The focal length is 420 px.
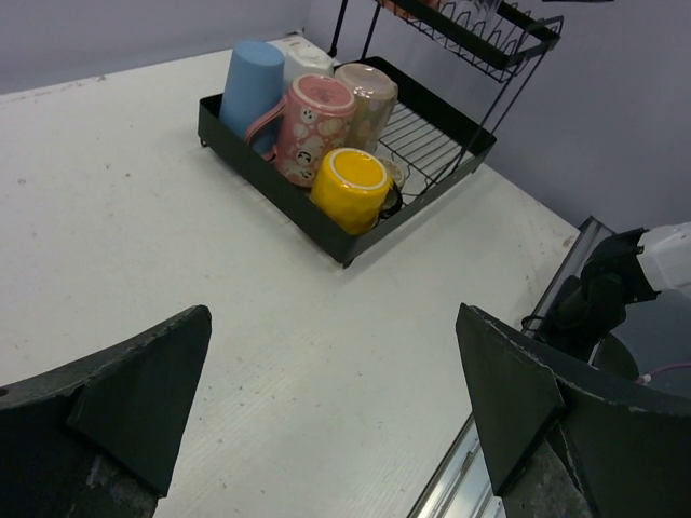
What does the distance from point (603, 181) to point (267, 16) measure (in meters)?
0.724

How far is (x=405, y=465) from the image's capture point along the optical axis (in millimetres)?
399

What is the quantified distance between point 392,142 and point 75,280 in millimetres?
500

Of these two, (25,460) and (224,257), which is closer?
(25,460)

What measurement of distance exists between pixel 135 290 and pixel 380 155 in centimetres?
40.9

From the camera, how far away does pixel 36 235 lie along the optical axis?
17.13 inches

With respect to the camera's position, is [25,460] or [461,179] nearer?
[25,460]

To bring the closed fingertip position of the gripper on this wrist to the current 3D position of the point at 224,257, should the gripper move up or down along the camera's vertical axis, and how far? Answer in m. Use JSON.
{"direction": "up", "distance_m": 0.030}

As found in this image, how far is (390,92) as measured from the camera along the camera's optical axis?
0.554 meters

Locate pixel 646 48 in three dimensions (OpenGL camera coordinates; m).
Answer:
(0.433, 0.316, -0.613)

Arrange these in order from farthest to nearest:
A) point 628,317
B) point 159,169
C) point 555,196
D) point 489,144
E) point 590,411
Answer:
1. point 555,196
2. point 489,144
3. point 628,317
4. point 159,169
5. point 590,411

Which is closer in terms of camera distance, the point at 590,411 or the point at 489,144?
the point at 590,411

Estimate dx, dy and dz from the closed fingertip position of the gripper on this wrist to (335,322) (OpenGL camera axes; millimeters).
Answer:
(-11, -43, -329)

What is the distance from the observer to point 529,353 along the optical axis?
0.093 m

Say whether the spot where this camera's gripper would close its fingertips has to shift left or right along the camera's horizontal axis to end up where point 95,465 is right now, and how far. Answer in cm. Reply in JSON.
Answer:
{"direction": "left", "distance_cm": 4.5}

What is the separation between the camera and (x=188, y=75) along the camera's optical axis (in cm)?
69.6

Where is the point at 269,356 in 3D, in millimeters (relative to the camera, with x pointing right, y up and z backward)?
(-84, -96, -428)

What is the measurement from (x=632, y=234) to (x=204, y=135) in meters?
0.544

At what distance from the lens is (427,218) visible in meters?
0.641

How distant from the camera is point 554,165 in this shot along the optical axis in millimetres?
769

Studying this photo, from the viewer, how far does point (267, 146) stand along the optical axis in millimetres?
546

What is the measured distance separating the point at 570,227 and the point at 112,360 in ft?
2.600

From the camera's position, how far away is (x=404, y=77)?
77.1 cm

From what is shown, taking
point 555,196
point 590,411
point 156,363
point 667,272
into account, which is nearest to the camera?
point 590,411

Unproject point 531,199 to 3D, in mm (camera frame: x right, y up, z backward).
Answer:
(328, 115, -767)

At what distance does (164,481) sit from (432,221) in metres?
0.565

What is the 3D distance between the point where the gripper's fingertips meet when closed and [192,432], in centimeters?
28.0
